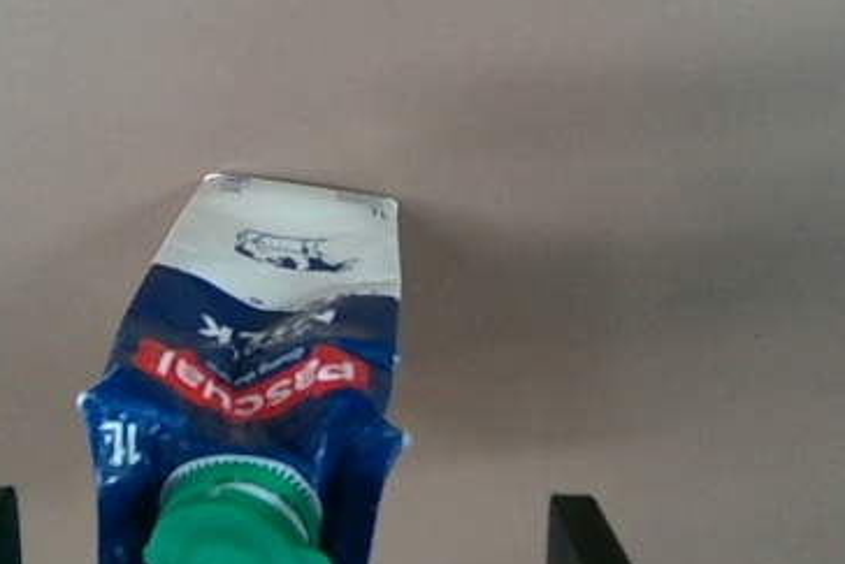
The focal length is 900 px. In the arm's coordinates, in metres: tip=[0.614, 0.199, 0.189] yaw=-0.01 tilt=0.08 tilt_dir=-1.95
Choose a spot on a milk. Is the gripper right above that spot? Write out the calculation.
Milk: at (242, 418)
Where the gripper would land: (292, 516)
Gap right in the picture: about -0.012 m
Gap up in the picture: about 0.011 m
Picture right, in the arm's axes = (cos(yaw), sin(yaw)) = (cos(-0.01), sin(-0.01)) = (1.000, -0.010)
Picture up, in the arm's axes = (-sin(yaw), cos(yaw)) = (0.010, 1.000)
Move = gap right * picture right + gap up * picture up = -0.012 * (1.000, -0.010) + 0.011 * (0.010, 1.000) = (-0.012, 0.011) m
Goal = tip + move = (0.614, 0.199) + (-0.012, 0.011) = (0.602, 0.210) m
Distance to move = sqrt((-0.012)^2 + 0.011^2) = 0.016 m
Lined up (within 0.02 m)? 0.016 < 0.02, so yes
